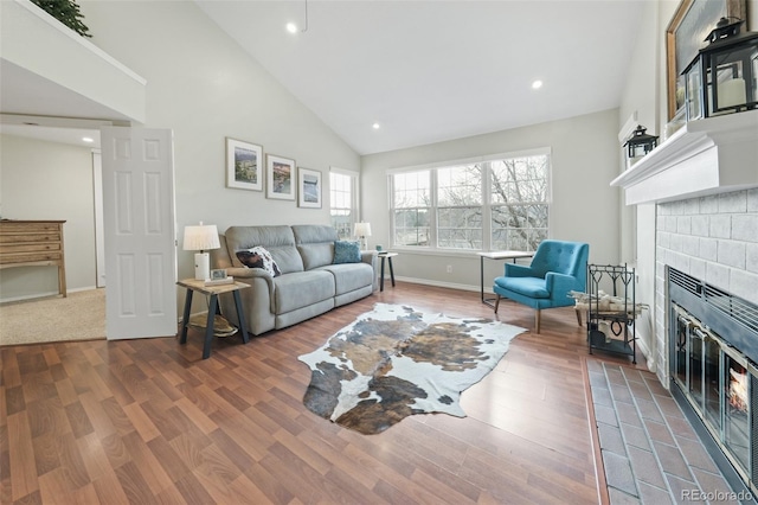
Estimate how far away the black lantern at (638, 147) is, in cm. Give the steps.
Edges: (652, 134), (630, 164)
Real size ≈ 27.0 cm
Apparent size = √((652 - 630)² + (164 - 134)²) = 37 px
Focal length ≈ 290 px
Distance = focal length · real size / apparent size = 290 · 27.0 / 37 = 211.6 cm
